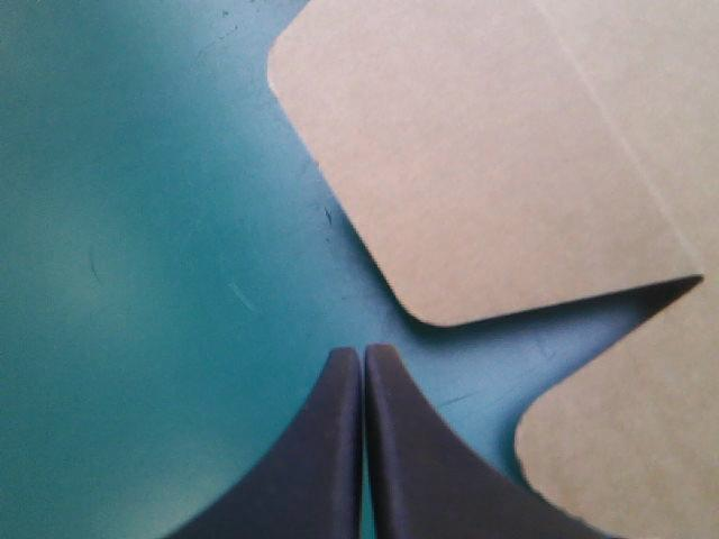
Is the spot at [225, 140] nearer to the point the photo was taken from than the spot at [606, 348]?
nope
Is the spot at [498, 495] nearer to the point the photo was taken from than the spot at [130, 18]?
yep
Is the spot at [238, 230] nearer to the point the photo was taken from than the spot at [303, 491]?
nope
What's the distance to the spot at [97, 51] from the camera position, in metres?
roughly 0.278 meters
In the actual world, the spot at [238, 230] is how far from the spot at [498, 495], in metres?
roughly 0.195 meters
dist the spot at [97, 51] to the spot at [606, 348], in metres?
roughly 0.270 meters
